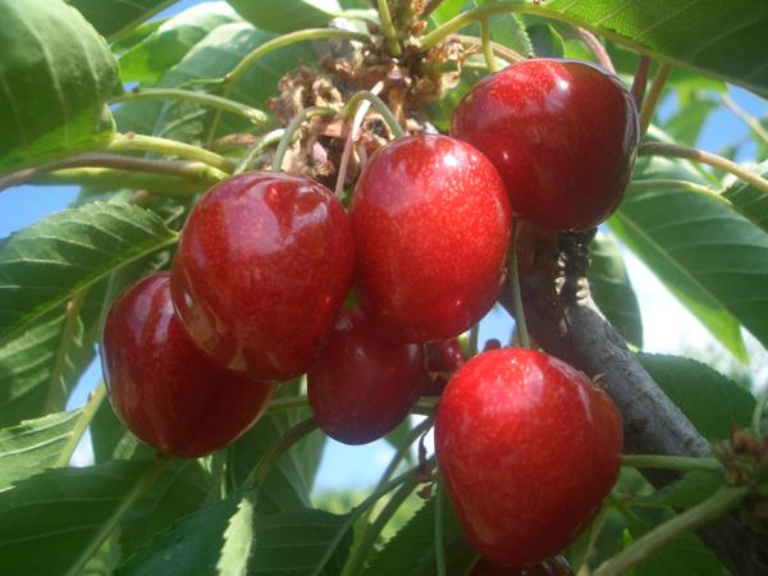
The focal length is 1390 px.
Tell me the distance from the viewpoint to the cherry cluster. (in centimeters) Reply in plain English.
I'd estimate 16.1 cm.
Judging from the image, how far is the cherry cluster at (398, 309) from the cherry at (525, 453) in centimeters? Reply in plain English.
Just about 2.2 cm.
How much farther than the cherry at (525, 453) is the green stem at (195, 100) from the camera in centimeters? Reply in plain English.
5.6 cm more distance.
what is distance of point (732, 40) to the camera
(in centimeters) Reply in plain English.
It's roughly 17.1 cm from the lens.
